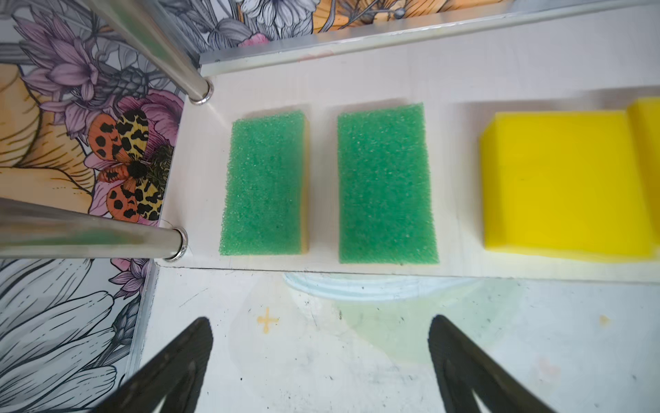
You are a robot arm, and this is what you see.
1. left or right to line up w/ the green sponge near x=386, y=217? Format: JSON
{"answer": "right"}
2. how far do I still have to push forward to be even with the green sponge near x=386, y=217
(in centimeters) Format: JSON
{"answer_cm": 7.9}
